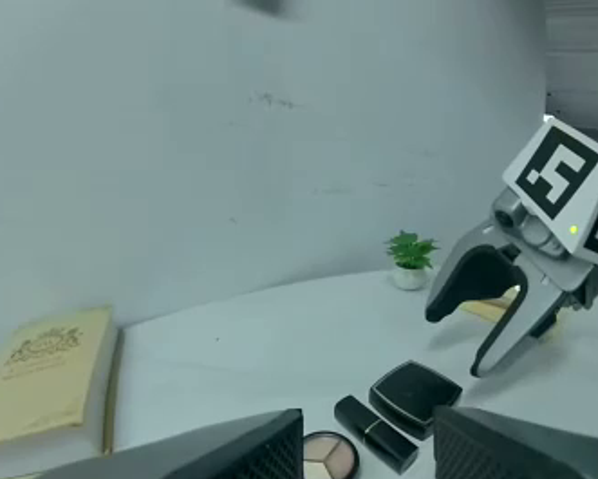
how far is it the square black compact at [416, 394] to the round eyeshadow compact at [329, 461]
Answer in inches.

3.7

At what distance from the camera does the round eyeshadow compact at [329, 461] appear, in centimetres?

14.3

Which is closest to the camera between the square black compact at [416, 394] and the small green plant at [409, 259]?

square black compact

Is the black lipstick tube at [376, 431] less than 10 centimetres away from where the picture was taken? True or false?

false

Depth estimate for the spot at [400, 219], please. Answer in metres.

0.655

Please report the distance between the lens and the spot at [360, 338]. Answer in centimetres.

31.3

